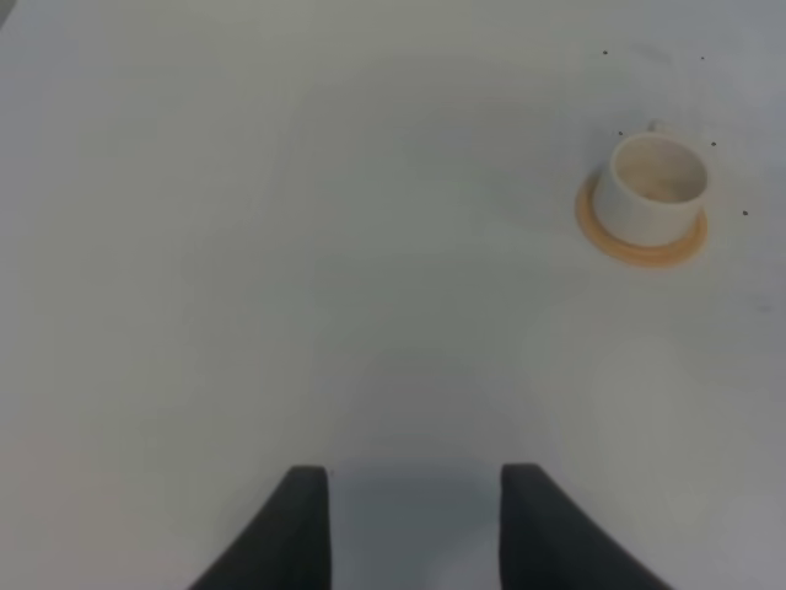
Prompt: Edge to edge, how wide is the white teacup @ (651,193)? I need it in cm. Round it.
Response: 5 cm

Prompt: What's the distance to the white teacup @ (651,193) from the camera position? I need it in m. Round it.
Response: 0.42 m

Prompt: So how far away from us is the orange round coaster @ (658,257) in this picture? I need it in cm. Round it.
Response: 41 cm

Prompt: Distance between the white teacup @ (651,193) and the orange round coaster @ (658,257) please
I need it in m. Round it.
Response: 0.04 m

